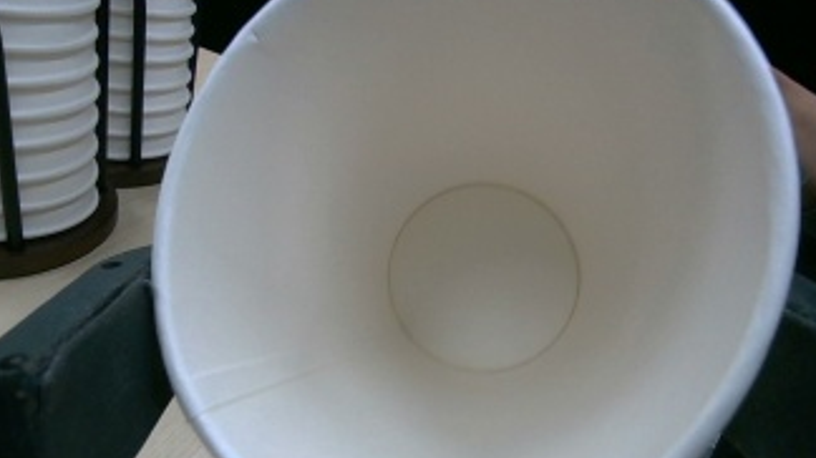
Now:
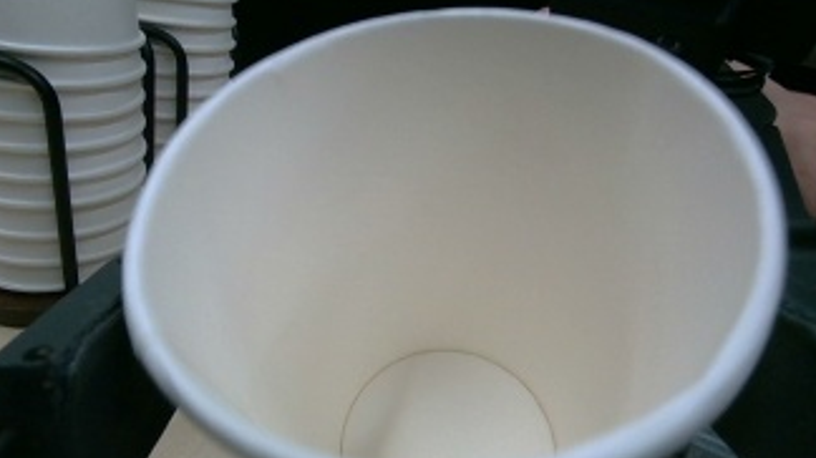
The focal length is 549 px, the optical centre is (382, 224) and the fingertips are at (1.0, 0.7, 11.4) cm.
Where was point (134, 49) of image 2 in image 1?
out of view
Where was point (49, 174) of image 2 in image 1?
out of view
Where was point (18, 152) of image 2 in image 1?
out of view
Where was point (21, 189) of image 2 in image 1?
out of view
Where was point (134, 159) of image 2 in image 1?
[85, 101]
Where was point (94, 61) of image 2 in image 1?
out of view
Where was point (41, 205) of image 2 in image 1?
out of view
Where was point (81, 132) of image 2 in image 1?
[26, 65]
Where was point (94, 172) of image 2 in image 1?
[40, 112]
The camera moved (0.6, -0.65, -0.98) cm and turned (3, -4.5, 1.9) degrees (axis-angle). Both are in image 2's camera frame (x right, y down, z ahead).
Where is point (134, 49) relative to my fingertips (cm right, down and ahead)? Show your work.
Same point in image 1: out of view, so can't triangulate
Depth ≈ 25.2 cm
Right of the camera = (x − centre x) × depth / focal length = (134 − 382) × 25.2 / 549 = -11.4 cm
Down from the camera = (y − centre y) × depth / focal length = (49 − 224) × 25.2 / 549 = -8.0 cm
From the fingertips = (right, down, depth) − fingertips = (-11.4, -8.0, 25.2) − (1.0, 0.7, 11.4) = (-12.4, -8.7, 13.8) cm
Between the fingers? no
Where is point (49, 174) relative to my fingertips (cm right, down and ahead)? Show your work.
Same point in image 1: out of view, so can't triangulate
Depth ≈ 24.0 cm
Right of the camera = (x − centre x) × depth / focal length = (49 − 382) × 24.0 / 549 = -14.6 cm
Down from the camera = (y − centre y) × depth / focal length = (174 − 224) × 24.0 / 549 = -2.2 cm
From the fingertips = (right, down, depth) − fingertips = (-14.6, -2.2, 24.0) − (1.0, 0.7, 11.4) = (-15.6, -2.9, 12.6) cm
Between the fingers? no
